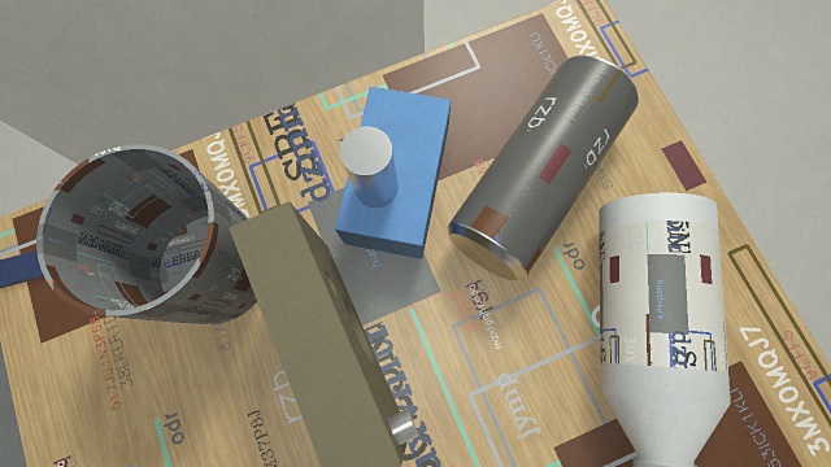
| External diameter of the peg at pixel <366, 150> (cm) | 2.5 |
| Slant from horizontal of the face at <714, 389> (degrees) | 25 |
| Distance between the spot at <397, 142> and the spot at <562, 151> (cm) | 9.3 |
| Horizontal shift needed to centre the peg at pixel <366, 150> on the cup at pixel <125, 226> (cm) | 11.1 |
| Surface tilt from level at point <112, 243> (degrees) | 88 |
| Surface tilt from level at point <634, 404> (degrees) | 58 |
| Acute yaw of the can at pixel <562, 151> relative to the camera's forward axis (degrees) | 40 |
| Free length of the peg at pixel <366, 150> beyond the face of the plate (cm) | 5.2 |
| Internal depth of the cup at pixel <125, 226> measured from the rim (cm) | 9.5 |
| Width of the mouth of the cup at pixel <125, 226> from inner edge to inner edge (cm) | 7.4 |
